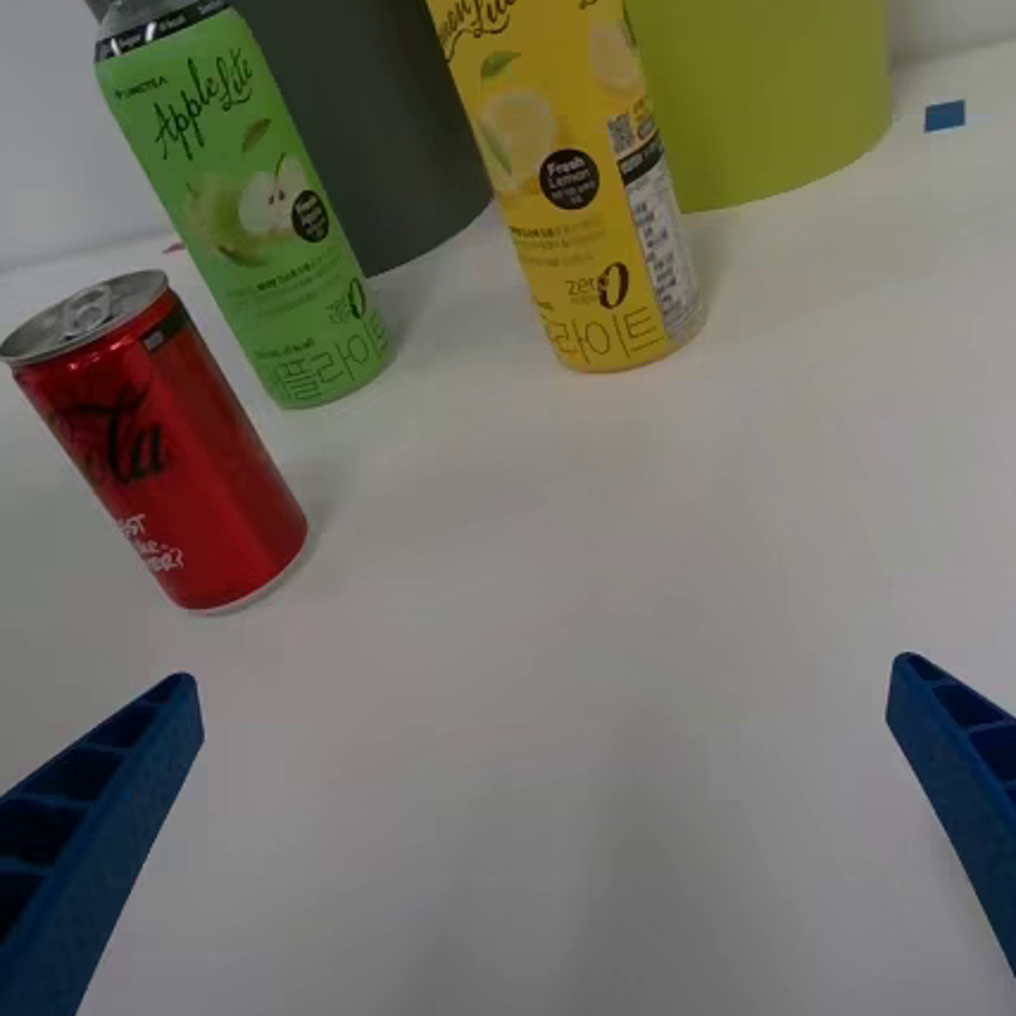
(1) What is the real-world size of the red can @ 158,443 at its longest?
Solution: About 11.0 cm, I think.
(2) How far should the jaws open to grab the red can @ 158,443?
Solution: Maybe 5.2 cm.
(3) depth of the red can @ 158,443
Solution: Depth: 27.8 cm.
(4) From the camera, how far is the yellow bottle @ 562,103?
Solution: Around 30.5 cm.
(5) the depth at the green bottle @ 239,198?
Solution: The depth is 37.1 cm.
